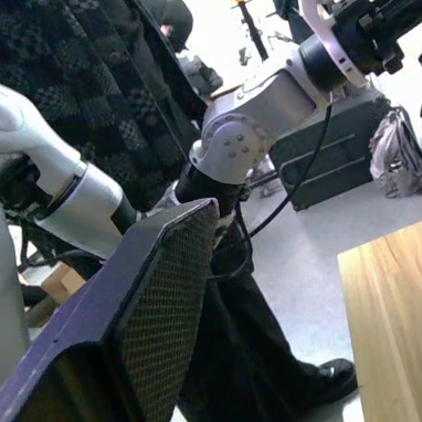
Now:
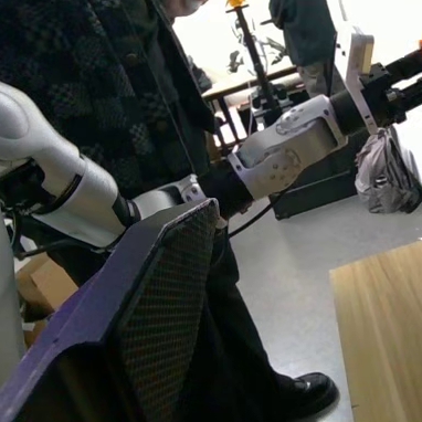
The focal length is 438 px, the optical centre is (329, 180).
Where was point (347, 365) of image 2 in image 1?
[354, 347]
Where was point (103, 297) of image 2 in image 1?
on the gripper
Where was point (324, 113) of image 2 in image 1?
moved
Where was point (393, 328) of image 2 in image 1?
[400, 307]
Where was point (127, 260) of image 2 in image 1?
on the gripper
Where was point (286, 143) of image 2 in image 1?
moved
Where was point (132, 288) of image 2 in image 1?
on the gripper
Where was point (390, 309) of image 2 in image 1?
[397, 289]
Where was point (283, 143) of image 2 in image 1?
moved
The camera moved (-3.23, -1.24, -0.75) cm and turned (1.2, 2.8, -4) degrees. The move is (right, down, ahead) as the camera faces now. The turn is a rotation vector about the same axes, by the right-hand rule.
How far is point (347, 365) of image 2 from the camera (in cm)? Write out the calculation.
Match in image 1: (354, 347)
Lens distortion: small
With the camera's turn undone = (354, 347) rotated by (-1.2, -2.8, 4) degrees = (321, 358)
Disparity in x = 321 - 347 = -26 px
Pixels from centre = 321 - 329 = -8 px
Depth = (focal length * move right - pixels from centre * move ahead) / disparity = (438 * (-3.23) - (-8) * (-0.75)) / (-26) = (-1414.74 - 6) / (-26) = -1420.74 / (-26) = 54.6 cm
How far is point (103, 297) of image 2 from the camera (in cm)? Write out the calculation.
Match in image 1: it moves with the camera, so can't triangulate
Depth ≈ 6.2 cm
